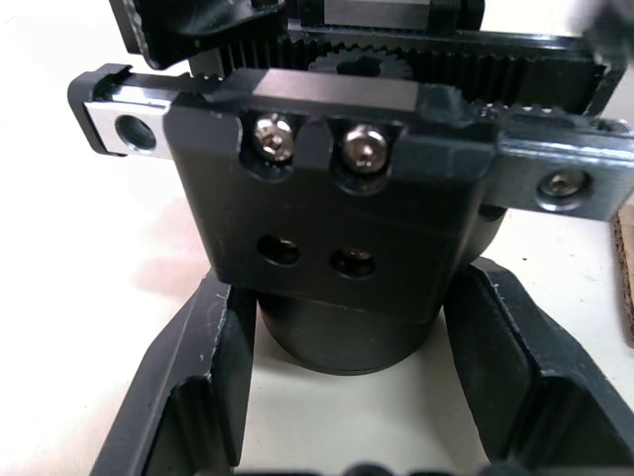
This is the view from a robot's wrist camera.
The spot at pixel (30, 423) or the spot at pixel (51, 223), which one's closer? The spot at pixel (30, 423)
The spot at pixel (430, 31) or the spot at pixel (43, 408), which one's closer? The spot at pixel (430, 31)
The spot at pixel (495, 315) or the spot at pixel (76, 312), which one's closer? The spot at pixel (495, 315)
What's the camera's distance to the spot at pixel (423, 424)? Approximately 8.3 cm
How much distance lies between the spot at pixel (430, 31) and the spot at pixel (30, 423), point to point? Approximately 11.1 cm
